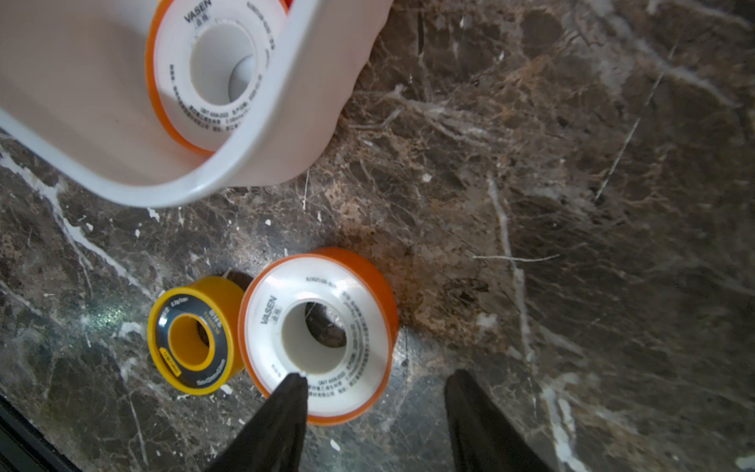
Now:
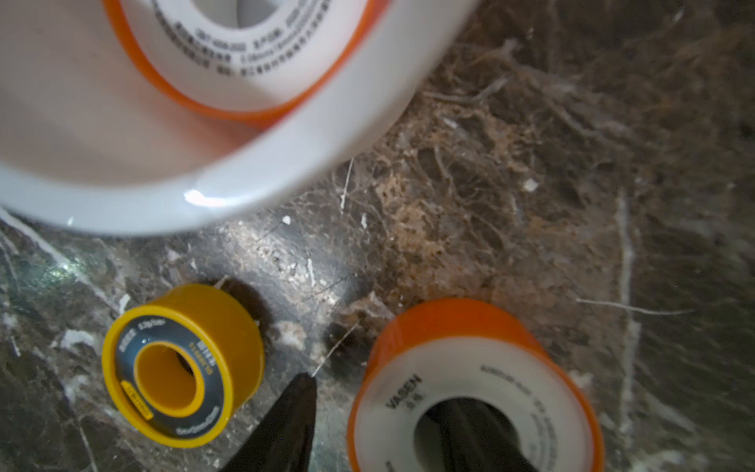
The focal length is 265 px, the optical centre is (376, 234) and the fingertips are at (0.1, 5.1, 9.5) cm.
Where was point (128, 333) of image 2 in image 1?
[164, 310]
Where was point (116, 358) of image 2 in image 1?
[156, 330]
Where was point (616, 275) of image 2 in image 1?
[498, 235]
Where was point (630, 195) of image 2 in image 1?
[495, 176]
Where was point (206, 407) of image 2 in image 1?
[216, 360]
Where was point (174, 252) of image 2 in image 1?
[194, 254]
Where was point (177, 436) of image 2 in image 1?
[197, 387]
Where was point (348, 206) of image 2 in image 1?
[308, 207]
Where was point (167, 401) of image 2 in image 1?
[190, 360]
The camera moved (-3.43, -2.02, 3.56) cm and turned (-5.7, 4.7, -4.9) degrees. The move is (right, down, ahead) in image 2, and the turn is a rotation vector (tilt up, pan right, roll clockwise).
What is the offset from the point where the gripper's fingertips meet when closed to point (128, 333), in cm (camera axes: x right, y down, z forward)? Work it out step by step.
In image 1: (164, 310)
Lens distortion: small
With the camera's turn undone = (164, 310) rotated by (5.7, -4.7, 4.9) degrees = (126, 267)
Disparity in y = 267 - 333 = -66 px
Pixels from centre = 267 - 234 = 33 px
Depth = (focal length * move down - pixels from centre * move ahead) / disparity = (265 * (-2.02) - 33 * 3.56) / (-66) = (-535.3 - 117.48) / (-66) = -652.78 / (-66) = 9.9 cm
Right of the camera: about -9.3 cm
Down from the camera: about 3.5 cm
From the fingertips = (right, down, depth) - fingertips = (-9.3, 3.5, 9.9) - (0.1, 5.1, 9.5) = (-9.4, -1.6, 0.4) cm
Between the fingers? no
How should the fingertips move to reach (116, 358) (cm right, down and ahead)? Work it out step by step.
In image 1: (156, 330)
Lens distortion: small
With the camera's turn undone = (156, 330) rotated by (5.7, -4.7, 4.9) degrees = (117, 287)
Disparity in y = 287 - 358 = -71 px
Pixels from centre = 287 - 234 = 53 px
Depth = (focal length * move down - pixels from centre * move ahead) / disparity = (265 * (-2.02) - 53 * 3.56) / (-71) = (-535.3 - 188.68) / (-71) = -723.98 / (-71) = 10.2 cm
Right of the camera: about -10.0 cm
Down from the camera: about 4.5 cm
From the fingertips = (right, down, depth) - fingertips = (-10.0, 4.5, 10.2) - (0.1, 5.1, 9.5) = (-10.1, -0.6, 0.7) cm
Between the fingers? no
